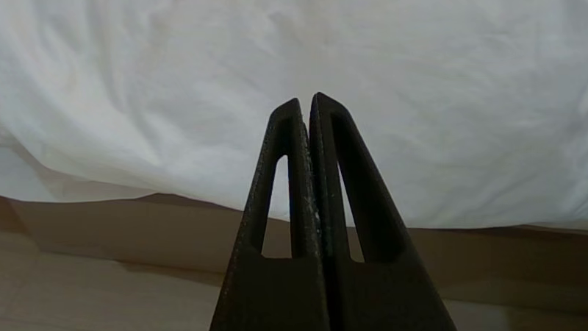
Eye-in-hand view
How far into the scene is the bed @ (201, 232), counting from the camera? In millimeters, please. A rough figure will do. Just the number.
705

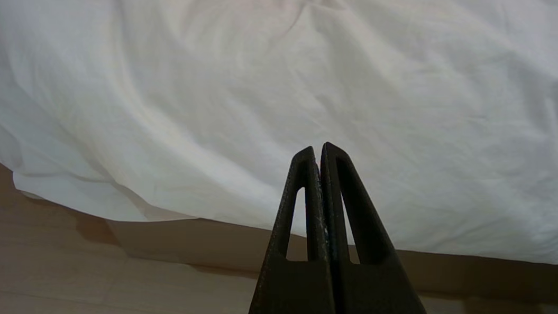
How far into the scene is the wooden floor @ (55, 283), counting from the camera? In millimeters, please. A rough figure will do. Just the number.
820

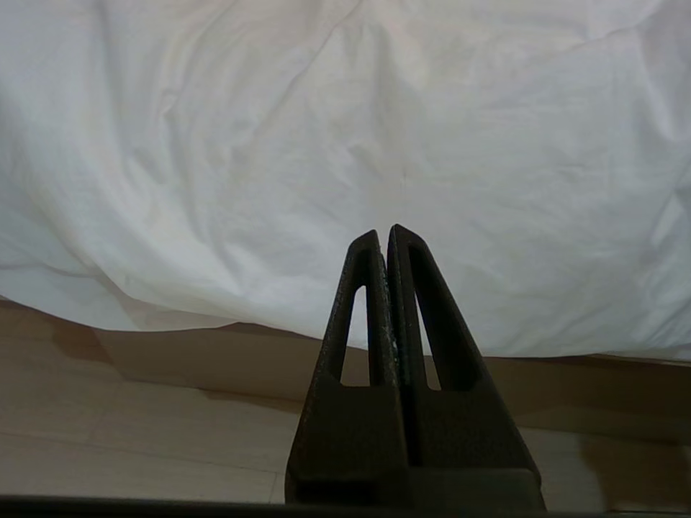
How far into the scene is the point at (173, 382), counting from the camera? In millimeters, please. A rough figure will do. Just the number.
827

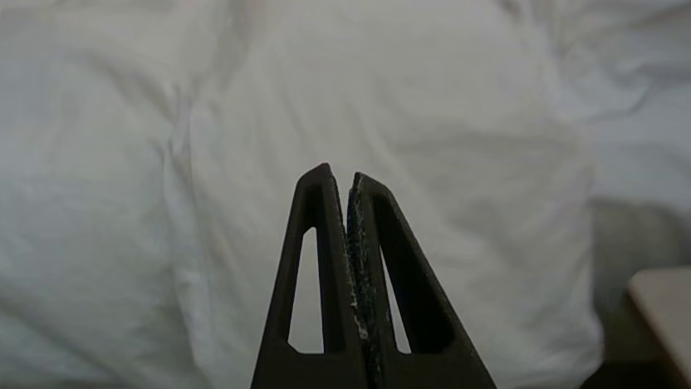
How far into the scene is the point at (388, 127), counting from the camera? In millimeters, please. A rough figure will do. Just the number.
418

